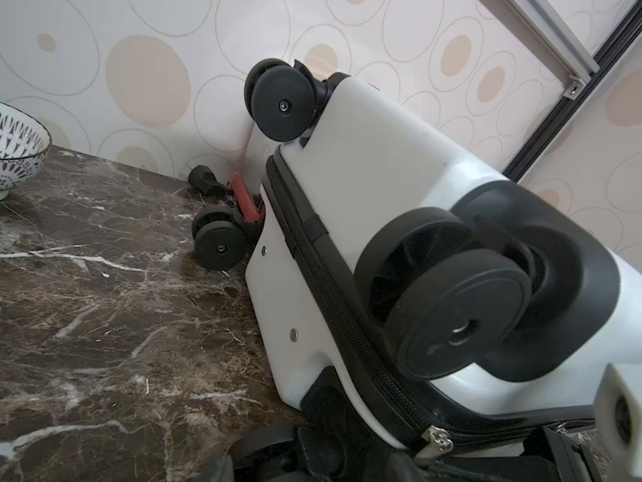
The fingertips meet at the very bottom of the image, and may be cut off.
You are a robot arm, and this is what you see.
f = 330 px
Distance from the fingertips to the black caster at <218, 232>: 28.1 cm.
The fingertips would come level with the black spinner wheel at <283, 93> after a forward move of 23.4 cm.
For the arm to point straight at the black spinner wheel at <283, 93>, its up/down shift in the gripper's own frame is 9.8 cm up.
Relative to the gripper, the black spinner wheel at <283, 93> is on the left.
